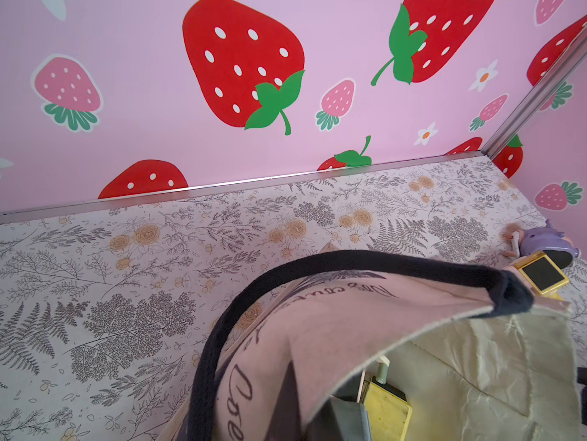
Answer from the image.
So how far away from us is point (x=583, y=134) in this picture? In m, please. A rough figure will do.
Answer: That's 0.53 metres.
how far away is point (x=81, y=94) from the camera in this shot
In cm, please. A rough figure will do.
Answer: Roughly 34 centimetres.
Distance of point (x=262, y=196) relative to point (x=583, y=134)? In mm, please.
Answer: The distance is about 737 millimetres.
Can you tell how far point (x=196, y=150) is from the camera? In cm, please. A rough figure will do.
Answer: Looks like 45 centimetres.
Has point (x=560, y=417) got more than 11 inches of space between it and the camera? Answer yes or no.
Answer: No.
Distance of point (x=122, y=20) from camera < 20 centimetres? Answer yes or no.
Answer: No.
